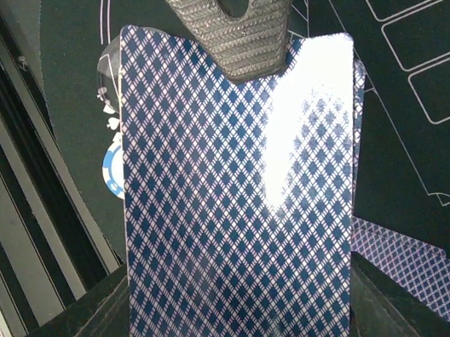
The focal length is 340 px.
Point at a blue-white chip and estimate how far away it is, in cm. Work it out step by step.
Pixel: (113, 166)
Edges: (111, 145), (113, 193)
Size in pixels = √((113 − 111)² + (193 − 145)²) = 48 px
Physical size ≈ 2.9 cm
Distance = focal length × physical size ÷ size in pixels = 340 × 2.9 ÷ 48 = 20.5 cm
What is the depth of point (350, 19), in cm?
20.7
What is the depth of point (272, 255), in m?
0.08
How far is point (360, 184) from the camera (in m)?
0.20
